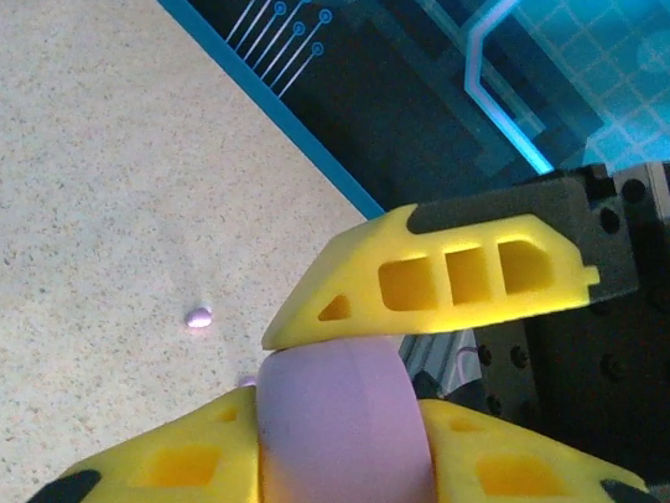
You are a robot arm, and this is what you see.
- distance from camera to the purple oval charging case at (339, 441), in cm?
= 6.7
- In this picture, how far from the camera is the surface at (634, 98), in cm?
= 54.2
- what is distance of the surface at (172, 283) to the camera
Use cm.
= 42.7
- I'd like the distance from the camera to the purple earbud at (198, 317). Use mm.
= 412
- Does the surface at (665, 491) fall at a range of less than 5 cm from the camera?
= no
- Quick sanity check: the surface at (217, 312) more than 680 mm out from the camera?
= no
